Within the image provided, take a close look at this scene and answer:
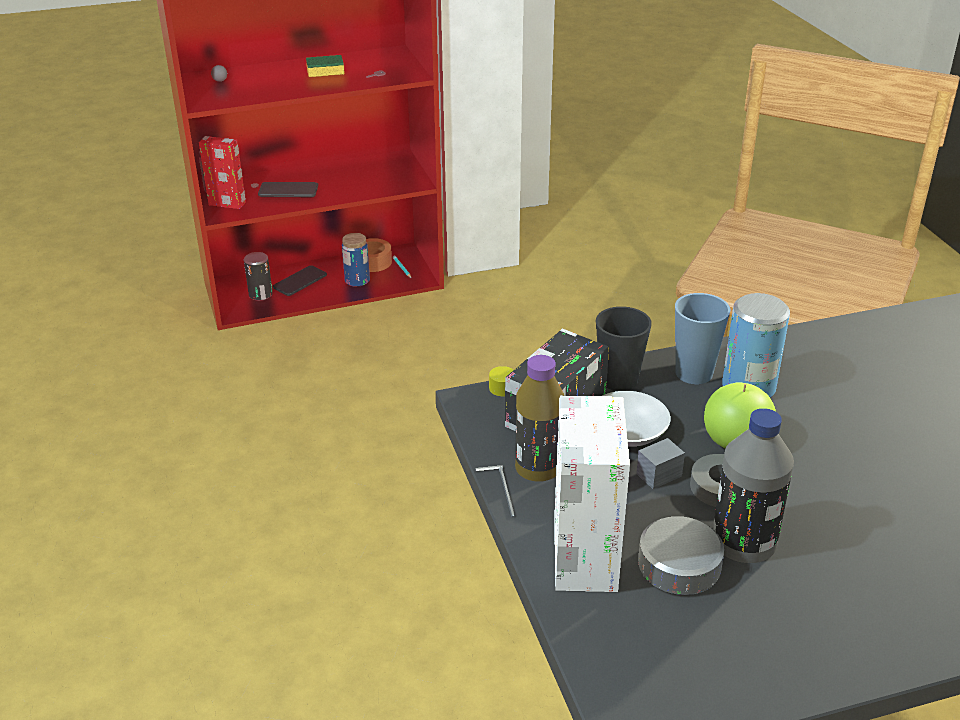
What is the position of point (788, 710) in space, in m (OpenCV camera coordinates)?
(0.281, 0.319, 1.057)

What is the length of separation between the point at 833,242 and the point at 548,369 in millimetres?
1539

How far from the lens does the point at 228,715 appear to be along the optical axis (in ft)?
6.939

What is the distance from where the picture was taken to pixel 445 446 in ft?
8.942

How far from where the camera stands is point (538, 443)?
127.8 cm

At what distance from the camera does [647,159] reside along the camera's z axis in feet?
12.926

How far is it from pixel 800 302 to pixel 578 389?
1160 millimetres

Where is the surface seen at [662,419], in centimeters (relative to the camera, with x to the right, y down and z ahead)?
(21.6, 7.0, 137.3)

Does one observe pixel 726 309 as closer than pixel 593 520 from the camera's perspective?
No

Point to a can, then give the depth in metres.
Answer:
(756,341), 1.369 metres

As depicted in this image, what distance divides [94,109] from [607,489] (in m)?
3.710

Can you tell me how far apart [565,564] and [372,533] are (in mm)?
1386

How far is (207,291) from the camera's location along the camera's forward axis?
324.8 cm

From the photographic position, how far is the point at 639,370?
56.64 inches

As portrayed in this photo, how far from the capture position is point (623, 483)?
1.088 m

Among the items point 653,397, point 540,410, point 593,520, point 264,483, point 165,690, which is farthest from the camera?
point 264,483

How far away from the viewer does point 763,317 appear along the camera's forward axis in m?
1.358

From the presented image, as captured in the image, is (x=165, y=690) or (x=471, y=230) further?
(x=471, y=230)
